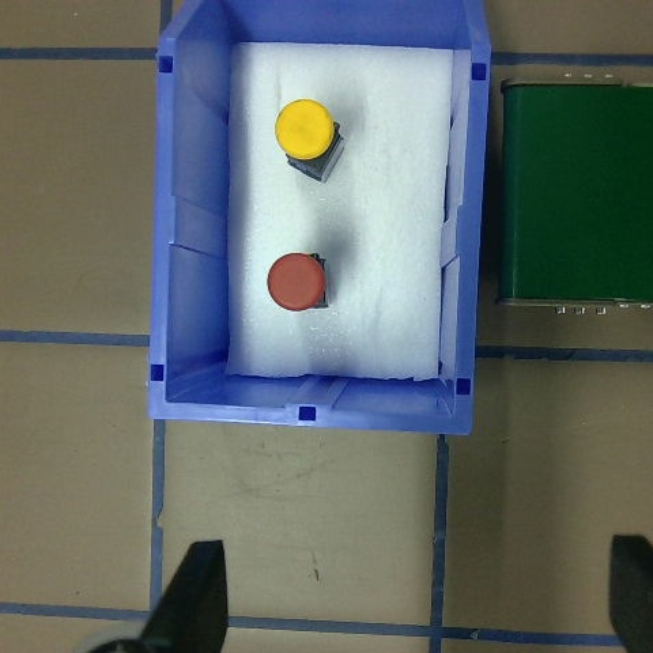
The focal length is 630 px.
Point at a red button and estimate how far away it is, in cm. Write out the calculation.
Position in the image: (295, 279)
Edge pixels: (296, 253), (296, 310)
Apparent size = 310 - 253 = 57 px
Physical size ≈ 3.8 cm
Distance = focal length * physical size / apparent size = 630 * 3.8 / 57 = 42.0 cm
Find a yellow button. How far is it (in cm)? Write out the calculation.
Position in the image: (304, 123)
Edge pixels: (304, 99), (304, 159)
Apparent size = 159 - 99 = 60 px
Physical size ≈ 3.9 cm
Distance = focal length * physical size / apparent size = 630 * 3.9 / 60 = 41.0 cm
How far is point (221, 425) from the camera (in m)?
0.54
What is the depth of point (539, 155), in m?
0.44
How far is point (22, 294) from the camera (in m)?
0.54
